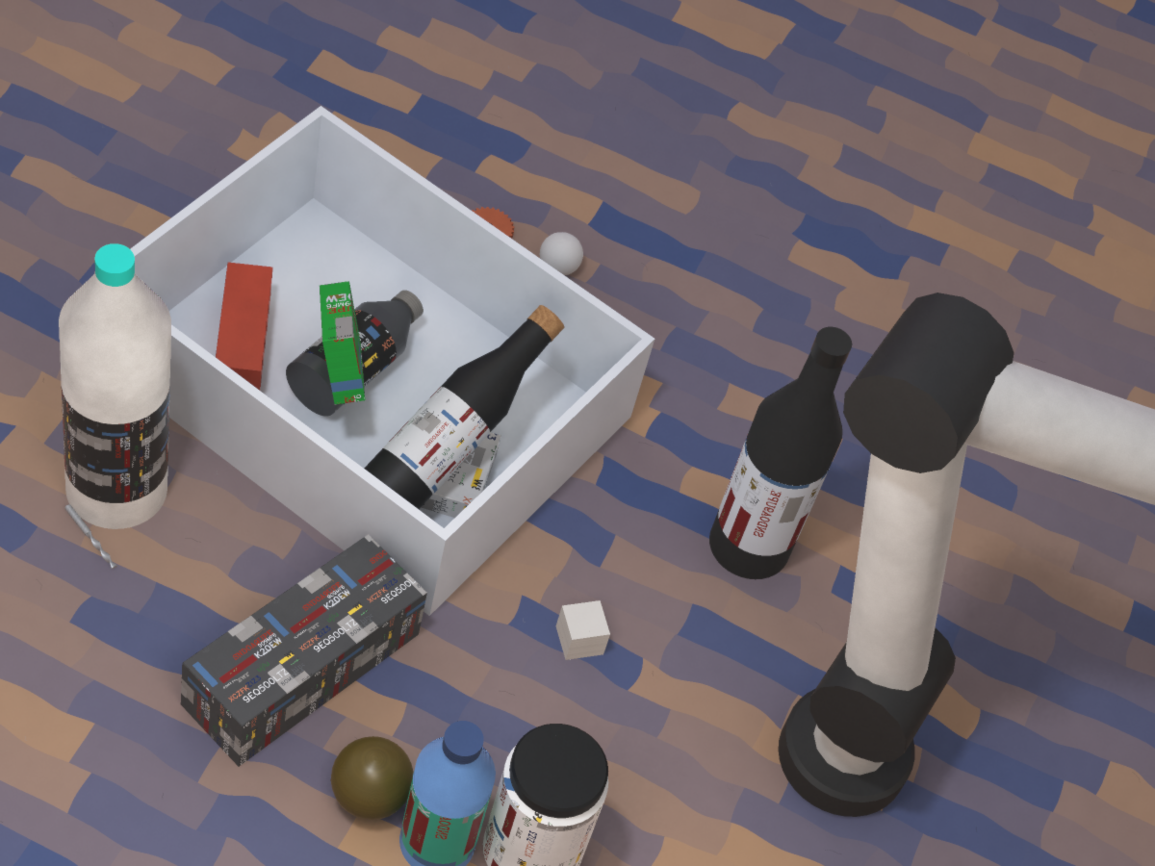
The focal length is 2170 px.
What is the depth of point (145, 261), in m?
1.943
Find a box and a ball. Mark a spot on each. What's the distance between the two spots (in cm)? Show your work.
Box: pixel (301, 649), depth ~ 177.1 cm
Ball: pixel (372, 777), depth ~ 172.2 cm
Gap across the image ~ 11.5 cm
Depth gap = 177.1 - 172.2 = 4.9 cm
Total distance = sqrt(gap across the image**2 + depth gap**2) = sqrt(11.5**2 + 4.9**2) = 12.5 cm
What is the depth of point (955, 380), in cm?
146.6
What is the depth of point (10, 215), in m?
2.079
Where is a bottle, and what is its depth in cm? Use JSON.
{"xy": [376, 350], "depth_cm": 198.8}
